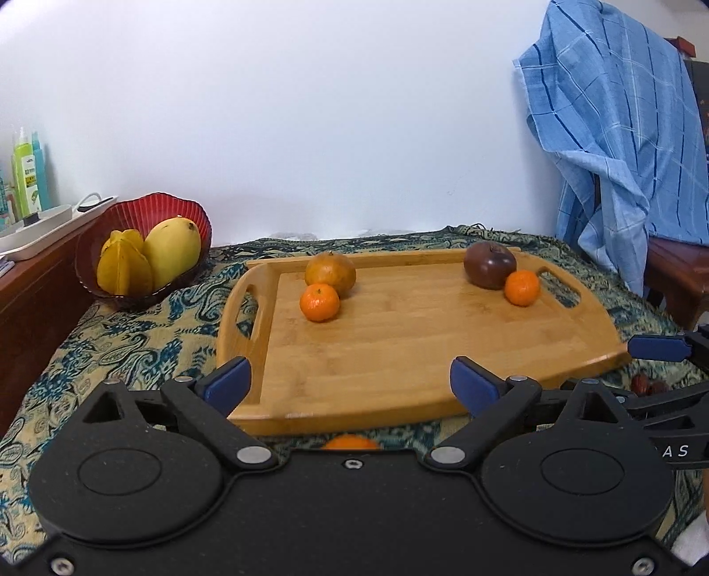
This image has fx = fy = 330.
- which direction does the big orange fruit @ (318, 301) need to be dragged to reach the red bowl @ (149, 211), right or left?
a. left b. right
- a.
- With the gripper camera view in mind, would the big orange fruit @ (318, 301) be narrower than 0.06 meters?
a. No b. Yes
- b.
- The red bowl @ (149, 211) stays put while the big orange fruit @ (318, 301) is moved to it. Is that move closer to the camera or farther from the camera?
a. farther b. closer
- a.
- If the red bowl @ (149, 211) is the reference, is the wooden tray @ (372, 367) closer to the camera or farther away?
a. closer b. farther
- a.
